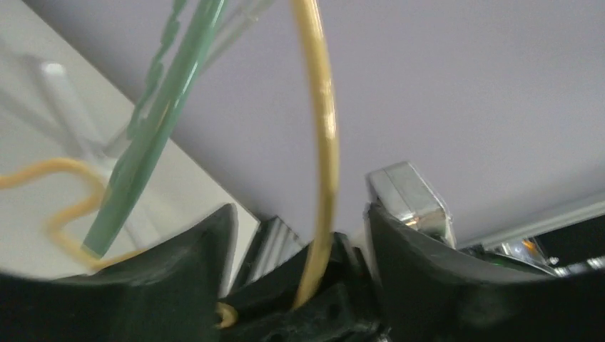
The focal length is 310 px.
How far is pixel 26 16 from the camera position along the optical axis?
1.739 feet

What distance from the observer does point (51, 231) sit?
416 millimetres

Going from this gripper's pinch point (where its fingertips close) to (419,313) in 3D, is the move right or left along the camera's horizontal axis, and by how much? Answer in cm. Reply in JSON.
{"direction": "right", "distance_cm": 3.2}

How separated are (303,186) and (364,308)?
579 mm

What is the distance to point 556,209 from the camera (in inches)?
24.67

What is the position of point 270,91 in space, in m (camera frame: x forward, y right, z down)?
(0.612, -0.067, -0.161)

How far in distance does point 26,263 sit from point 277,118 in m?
0.452

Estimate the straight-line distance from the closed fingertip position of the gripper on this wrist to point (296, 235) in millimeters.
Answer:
687

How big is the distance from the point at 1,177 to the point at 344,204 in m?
0.601

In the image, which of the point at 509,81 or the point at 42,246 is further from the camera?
the point at 509,81

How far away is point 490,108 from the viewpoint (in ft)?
1.799

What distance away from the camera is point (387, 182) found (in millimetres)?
145

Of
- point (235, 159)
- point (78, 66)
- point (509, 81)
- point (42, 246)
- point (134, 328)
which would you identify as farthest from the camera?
point (235, 159)

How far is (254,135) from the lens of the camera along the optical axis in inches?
26.52

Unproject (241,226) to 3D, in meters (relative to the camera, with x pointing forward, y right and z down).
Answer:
(0.689, -0.141, 0.123)

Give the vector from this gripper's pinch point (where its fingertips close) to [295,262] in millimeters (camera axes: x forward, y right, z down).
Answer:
(23, -3, 33)

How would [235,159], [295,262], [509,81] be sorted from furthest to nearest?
[235,159]
[509,81]
[295,262]

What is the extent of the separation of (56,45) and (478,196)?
87.2 cm

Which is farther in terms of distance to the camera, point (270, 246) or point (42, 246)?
point (270, 246)

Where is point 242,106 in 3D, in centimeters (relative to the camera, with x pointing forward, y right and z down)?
(64.1, -13.0, -13.8)

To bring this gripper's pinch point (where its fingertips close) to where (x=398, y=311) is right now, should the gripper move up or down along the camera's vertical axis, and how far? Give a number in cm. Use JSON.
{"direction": "down", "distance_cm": 2.7}

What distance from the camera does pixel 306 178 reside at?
713 mm

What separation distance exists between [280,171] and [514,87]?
48.2 cm

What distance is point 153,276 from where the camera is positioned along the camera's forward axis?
0.068 m

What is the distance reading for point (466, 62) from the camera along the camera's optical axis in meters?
0.514

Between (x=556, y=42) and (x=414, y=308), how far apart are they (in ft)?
1.923
